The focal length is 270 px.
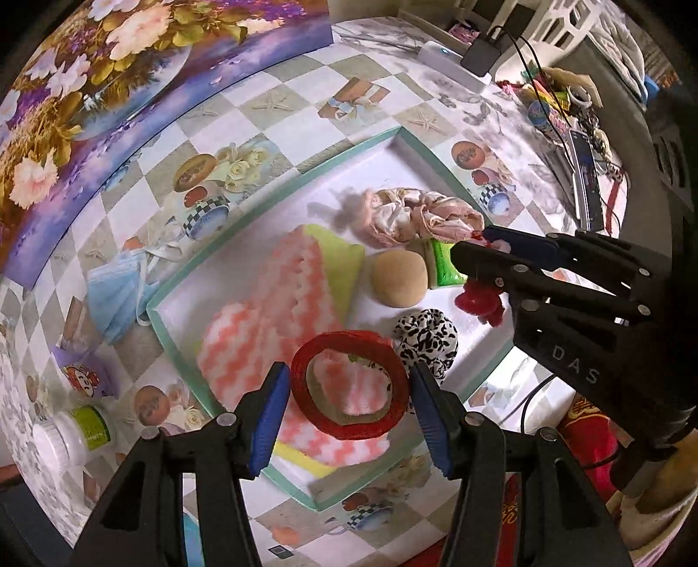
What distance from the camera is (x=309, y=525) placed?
0.651ft

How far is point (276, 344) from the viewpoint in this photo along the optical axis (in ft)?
0.49

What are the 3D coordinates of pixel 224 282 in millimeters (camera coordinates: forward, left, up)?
(212, 106, 14)

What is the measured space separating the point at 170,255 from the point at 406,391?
23.1 centimetres

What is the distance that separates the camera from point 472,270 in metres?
0.13

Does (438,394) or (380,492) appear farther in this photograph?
(380,492)

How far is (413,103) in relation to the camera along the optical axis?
25.9 centimetres

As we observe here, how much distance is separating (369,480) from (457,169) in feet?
1.05

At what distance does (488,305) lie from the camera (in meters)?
0.14

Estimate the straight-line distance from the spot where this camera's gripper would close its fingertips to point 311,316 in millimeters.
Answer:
40

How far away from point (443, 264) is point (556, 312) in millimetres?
143

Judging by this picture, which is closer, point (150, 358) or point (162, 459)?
point (162, 459)

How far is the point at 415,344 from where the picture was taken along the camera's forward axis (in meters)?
0.19

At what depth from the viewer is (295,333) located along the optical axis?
0.489ft

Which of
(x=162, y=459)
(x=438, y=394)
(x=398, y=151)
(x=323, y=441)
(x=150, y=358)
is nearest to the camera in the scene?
(x=162, y=459)

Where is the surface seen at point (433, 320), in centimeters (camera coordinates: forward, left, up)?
(20.7, -6.9, -1.7)

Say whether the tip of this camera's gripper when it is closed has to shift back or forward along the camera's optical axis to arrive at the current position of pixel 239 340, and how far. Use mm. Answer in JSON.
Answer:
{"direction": "forward", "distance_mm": 27}

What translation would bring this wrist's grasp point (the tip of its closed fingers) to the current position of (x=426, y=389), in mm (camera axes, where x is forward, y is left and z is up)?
(-37, -30, 1)

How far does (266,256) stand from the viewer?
0.719 ft

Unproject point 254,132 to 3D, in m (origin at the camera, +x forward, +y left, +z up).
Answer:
(0.232, 0.098, 0.177)

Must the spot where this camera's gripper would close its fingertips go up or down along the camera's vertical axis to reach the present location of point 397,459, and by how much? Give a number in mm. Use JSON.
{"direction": "down", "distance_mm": 97}

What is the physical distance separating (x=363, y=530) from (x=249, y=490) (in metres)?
0.12

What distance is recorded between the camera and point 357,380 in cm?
12.9

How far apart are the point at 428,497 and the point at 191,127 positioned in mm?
489

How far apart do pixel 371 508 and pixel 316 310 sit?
0.698 ft

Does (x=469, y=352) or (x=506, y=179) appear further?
(x=506, y=179)

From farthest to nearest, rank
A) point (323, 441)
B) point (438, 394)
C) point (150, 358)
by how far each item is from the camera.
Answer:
1. point (150, 358)
2. point (323, 441)
3. point (438, 394)
